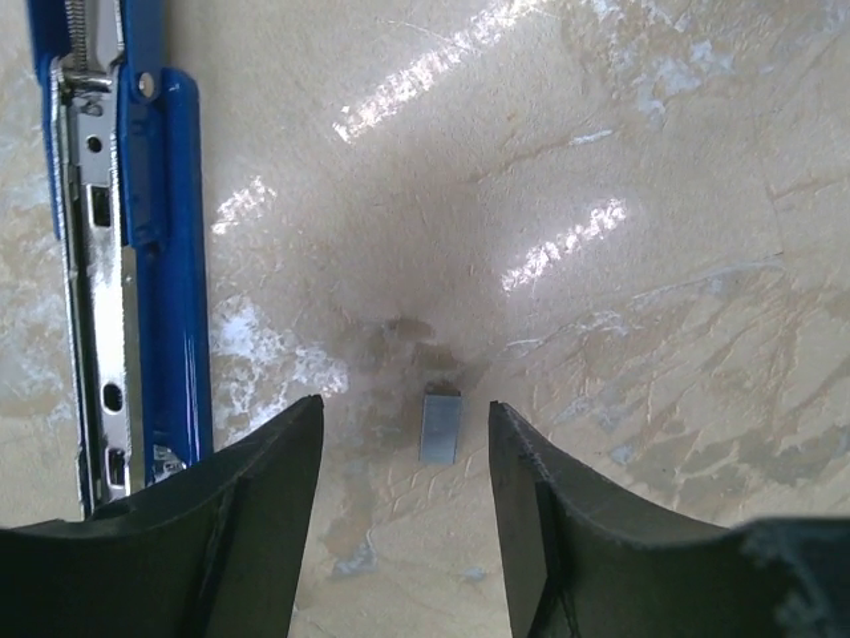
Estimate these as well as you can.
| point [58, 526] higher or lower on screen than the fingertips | lower |
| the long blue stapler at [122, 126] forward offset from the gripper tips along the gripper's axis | 4.3 centimeters |
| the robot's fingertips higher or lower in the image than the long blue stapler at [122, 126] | lower |
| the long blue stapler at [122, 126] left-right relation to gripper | left |
